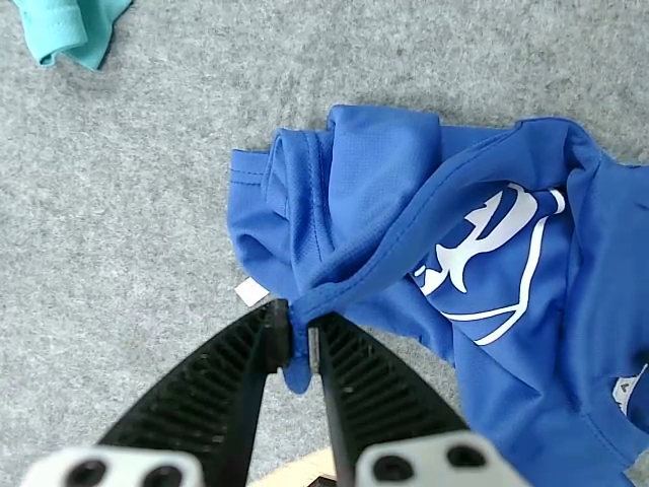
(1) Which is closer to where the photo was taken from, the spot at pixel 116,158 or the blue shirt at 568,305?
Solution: The blue shirt at 568,305 is the nearer one.
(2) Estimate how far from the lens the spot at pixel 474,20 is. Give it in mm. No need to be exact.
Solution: About 238 millimetres.
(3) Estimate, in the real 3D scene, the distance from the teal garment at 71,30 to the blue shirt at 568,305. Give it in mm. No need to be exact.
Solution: My estimate is 265 millimetres.
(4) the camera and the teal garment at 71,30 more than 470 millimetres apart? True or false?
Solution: False
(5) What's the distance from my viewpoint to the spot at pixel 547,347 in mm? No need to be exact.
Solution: It's 218 millimetres away.
